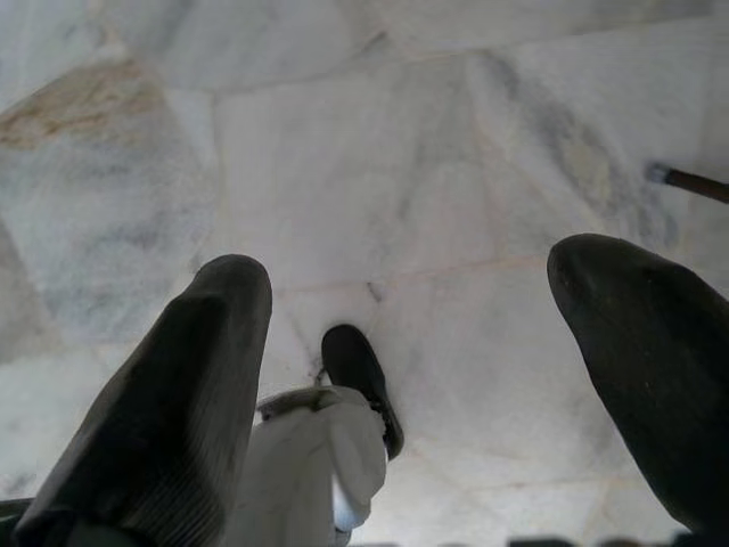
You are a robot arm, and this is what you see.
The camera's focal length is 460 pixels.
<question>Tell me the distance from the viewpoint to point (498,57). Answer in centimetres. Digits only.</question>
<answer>67.2</answer>
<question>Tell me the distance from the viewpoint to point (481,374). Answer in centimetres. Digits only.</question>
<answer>64.6</answer>
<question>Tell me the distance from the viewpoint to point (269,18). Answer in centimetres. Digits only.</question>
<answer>69.6</answer>
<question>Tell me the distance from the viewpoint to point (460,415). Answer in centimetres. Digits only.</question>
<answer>64.6</answer>
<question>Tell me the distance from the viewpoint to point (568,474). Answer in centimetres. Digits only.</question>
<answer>63.3</answer>
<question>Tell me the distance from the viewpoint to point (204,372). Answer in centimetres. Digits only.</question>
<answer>6.8</answer>
